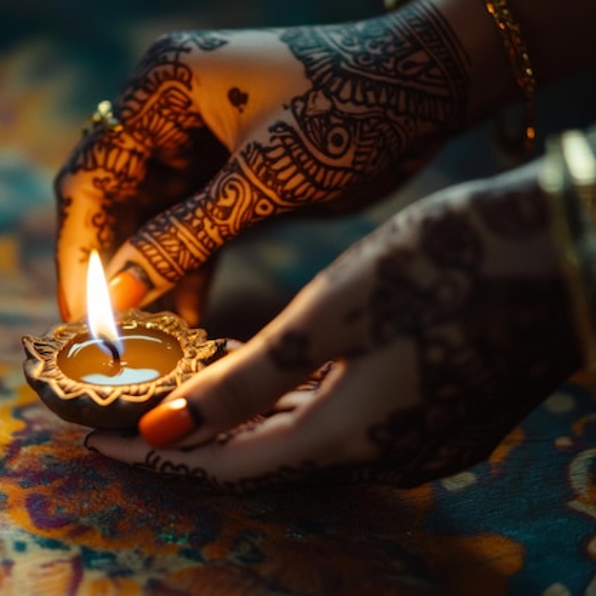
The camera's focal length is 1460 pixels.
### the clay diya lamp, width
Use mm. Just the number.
58

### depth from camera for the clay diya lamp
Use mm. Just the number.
413

